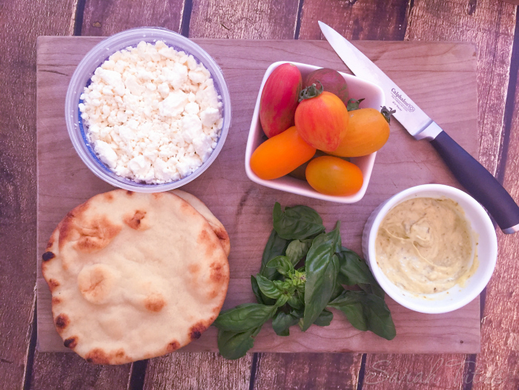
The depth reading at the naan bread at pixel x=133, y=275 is 37.1 centimeters.
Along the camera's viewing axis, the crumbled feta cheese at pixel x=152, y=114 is 35.8 centimeters out.
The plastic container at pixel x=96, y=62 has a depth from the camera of 37.6 centimeters.
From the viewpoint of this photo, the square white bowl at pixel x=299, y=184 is 35.7 centimeters away.
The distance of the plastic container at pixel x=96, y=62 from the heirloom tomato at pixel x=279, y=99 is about 14.5 centimeters.
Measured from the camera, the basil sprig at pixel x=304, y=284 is 36.9 centimeters away.
